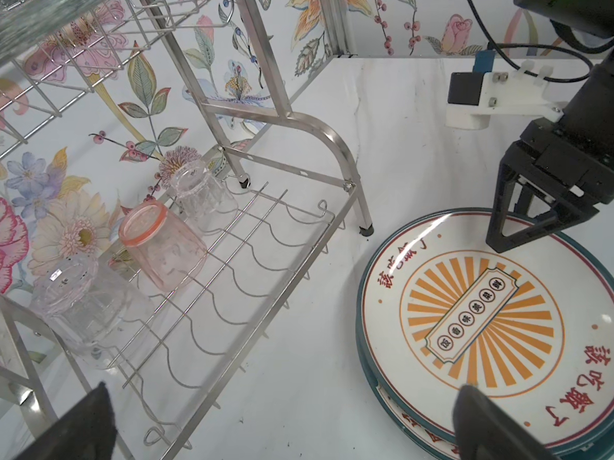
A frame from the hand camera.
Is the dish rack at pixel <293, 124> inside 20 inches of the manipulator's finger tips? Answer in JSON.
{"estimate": true}
